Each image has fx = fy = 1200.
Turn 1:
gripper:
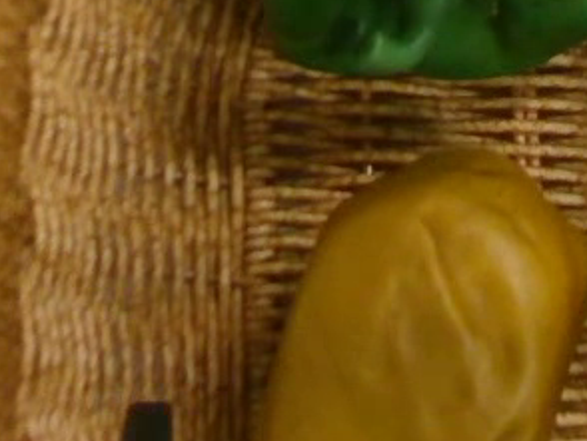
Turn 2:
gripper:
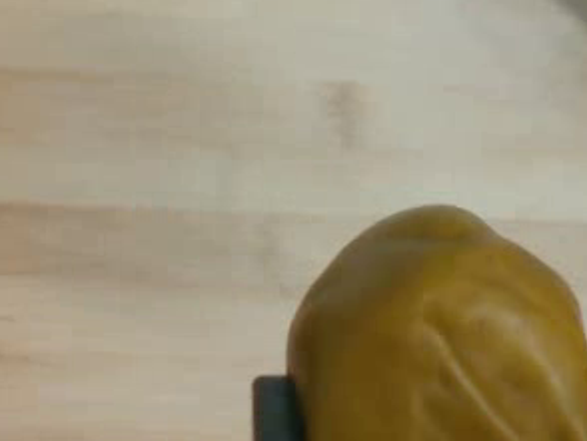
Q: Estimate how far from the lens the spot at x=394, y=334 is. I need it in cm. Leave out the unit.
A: 15.4
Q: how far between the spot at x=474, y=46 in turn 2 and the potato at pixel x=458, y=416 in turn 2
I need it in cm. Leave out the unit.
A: 28.9
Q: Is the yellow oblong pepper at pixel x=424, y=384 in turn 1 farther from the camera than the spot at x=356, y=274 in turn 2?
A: yes
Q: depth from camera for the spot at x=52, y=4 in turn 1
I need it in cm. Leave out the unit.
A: 23.2
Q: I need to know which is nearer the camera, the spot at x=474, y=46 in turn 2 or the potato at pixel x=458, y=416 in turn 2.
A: potato at pixel x=458, y=416 in turn 2
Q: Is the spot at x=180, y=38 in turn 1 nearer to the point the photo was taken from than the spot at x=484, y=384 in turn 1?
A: no
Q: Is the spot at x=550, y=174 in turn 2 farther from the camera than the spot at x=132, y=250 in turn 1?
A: yes
